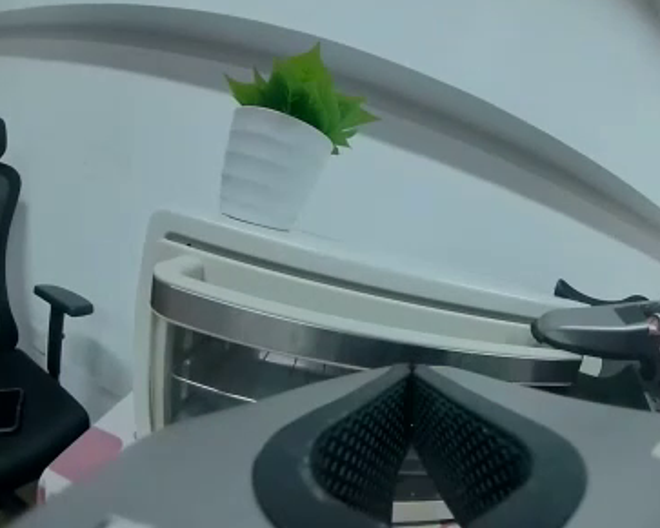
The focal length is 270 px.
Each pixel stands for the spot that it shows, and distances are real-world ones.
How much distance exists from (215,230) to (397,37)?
71.5 centimetres

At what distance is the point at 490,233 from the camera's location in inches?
29.23

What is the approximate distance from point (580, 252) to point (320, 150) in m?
1.050

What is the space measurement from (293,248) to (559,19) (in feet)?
4.089

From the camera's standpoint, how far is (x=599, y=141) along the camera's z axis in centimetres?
56.1

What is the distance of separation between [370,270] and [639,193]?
1168 millimetres

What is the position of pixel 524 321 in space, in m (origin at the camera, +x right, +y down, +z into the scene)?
(0.156, 0.052, 0.187)

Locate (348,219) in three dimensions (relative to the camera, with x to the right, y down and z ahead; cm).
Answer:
(4.8, -12.2, 74.9)

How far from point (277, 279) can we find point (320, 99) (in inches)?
6.29

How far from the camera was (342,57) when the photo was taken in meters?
0.622

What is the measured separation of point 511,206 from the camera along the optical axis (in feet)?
2.409

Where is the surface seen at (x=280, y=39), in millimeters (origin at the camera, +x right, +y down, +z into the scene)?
(-166, -591, 618)

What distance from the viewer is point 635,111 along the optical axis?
546 mm

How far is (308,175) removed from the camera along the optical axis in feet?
0.823

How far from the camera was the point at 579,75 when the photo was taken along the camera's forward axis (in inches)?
21.56

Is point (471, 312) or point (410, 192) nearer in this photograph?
point (471, 312)

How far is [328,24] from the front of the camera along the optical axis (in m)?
0.566

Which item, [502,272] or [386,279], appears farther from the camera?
[502,272]

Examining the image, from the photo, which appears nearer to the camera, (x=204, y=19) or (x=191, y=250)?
(x=191, y=250)

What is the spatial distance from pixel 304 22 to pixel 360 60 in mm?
179

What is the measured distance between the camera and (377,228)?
748mm
